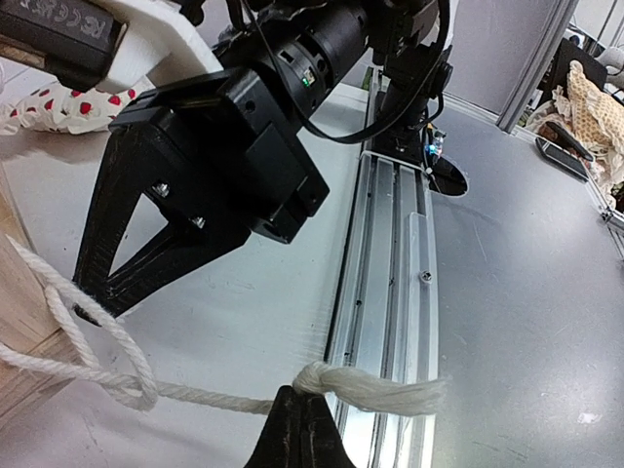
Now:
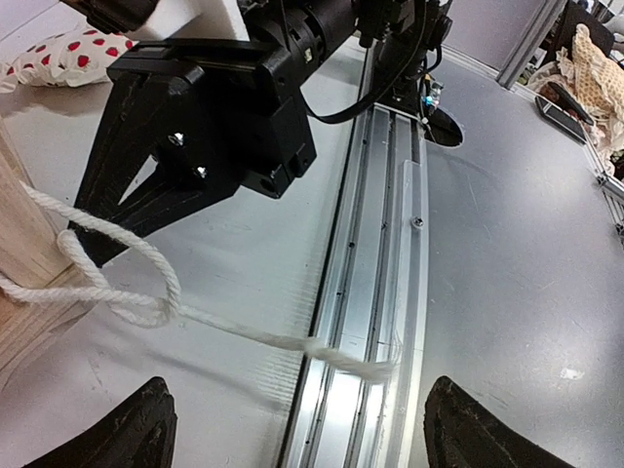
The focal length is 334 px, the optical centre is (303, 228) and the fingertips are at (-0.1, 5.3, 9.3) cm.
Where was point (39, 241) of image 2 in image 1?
[27, 302]
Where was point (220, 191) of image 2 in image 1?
[226, 242]
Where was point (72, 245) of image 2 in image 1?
[59, 310]
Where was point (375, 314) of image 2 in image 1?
[385, 374]
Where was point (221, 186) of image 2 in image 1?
[226, 236]
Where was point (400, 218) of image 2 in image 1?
[408, 273]
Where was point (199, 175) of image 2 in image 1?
[197, 225]
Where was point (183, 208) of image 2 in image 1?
[187, 263]
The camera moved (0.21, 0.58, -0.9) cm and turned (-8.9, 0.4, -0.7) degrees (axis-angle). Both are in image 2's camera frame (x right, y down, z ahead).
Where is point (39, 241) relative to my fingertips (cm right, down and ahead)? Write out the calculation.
Same point in image 1: (27, 302)
Lens distortion: too large to triangulate
Depth by eye ~ 9.4 cm
Right of the camera ~ -9.5 cm
Down from the camera ~ 0.4 cm
From the fingertips = (right, down, depth) - fingertips = (-9.5, 0.4, 9.4) - (-0.1, 5.3, 9.3) = (-9.4, -4.9, 0.1) cm
Would closing now pinch that exact spot? no
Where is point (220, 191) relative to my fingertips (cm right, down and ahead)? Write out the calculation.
Same point in image 1: (226, 242)
Lens distortion: too large to triangulate
Depth by eye ~ 15.0 cm
Right of the camera = (x - centre x) * depth / focal length = (220 - 303) * 15.0 / 334 = -3.7 cm
Down from the camera = (y - centre y) * depth / focal length = (191 - 228) * 15.0 / 334 = -1.7 cm
From the fingertips = (right, down, depth) - fingertips = (-3.7, -1.7, 15.0) - (-0.1, 5.3, 9.3) = (-3.6, -7.0, 5.7) cm
Would closing now pinch that exact spot? no
